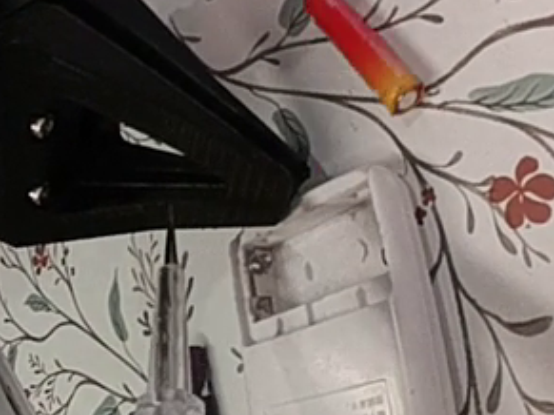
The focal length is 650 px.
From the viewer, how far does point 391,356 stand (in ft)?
0.436

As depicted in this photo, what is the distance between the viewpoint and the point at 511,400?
12.9cm

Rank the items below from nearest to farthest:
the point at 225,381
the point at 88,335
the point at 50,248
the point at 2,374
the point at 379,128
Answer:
the point at 379,128 < the point at 225,381 < the point at 88,335 < the point at 50,248 < the point at 2,374

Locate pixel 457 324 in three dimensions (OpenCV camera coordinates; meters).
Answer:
(0.041, 0.026, 0.141)

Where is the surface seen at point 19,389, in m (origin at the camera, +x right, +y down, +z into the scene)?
(-0.128, 0.093, 0.302)

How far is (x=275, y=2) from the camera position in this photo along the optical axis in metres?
0.194

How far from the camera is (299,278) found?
17.3 cm

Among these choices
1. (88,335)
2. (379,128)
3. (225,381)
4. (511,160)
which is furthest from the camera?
(88,335)

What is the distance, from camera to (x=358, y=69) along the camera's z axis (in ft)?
0.526

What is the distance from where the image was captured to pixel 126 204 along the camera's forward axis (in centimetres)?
16.2

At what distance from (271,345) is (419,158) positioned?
0.189 feet

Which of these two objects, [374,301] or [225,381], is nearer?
[374,301]

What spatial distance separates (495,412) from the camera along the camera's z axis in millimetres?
131

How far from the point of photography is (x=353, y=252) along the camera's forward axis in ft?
0.528

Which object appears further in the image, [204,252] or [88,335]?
[88,335]

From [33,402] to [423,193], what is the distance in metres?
0.227

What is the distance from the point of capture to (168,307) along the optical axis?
0.129 m

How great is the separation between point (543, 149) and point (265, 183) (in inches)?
2.56

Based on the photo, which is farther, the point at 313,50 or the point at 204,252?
the point at 204,252

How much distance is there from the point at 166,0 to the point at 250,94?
6.8cm

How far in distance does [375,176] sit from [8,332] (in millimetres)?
246

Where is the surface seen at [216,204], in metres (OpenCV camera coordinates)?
(-0.015, -0.001, 0.161)

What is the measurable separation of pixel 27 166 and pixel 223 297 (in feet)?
0.246
